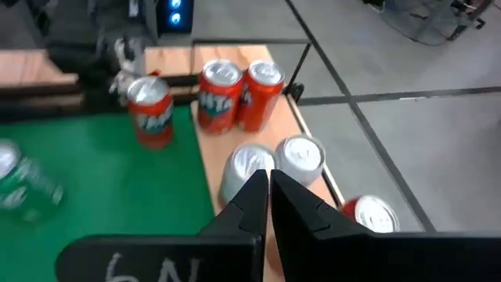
Would a hand coming straight in from the left edge of the frame pass the green can @ [32, 194]'s horizontal position before reaching the red can @ [263, 77]'s?

yes

An arrow drawn on the photo from the red can @ [263, 77] to the green can @ [32, 194] points which way horizontally, left or right?

left

Using screen coordinates where y increases downward, is the dy needed to move a cursor from the red can @ [263, 77] to the green can @ [32, 194] negative or positive?

positive

